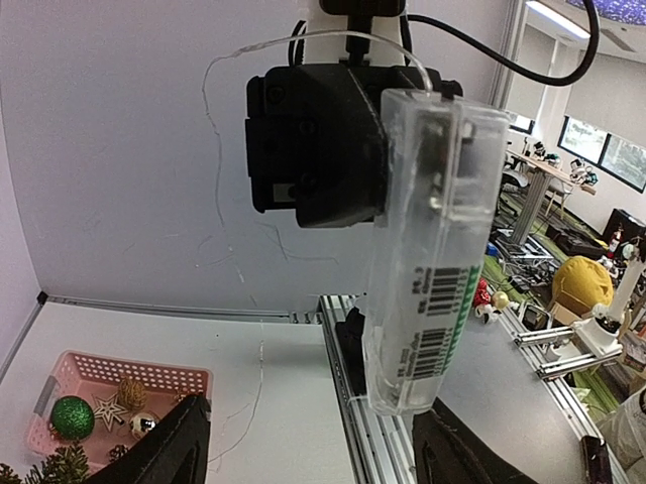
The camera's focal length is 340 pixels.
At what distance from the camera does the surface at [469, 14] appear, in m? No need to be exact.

The depth is 0.54 m.

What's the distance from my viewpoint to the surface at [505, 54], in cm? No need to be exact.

Maybe 58 cm.

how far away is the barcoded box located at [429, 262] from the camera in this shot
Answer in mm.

It's roughly 58 mm from the lens.

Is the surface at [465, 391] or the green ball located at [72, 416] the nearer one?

The green ball located at [72, 416] is the nearer one.

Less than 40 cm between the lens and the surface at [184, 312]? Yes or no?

no

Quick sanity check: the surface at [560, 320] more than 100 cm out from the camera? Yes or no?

yes

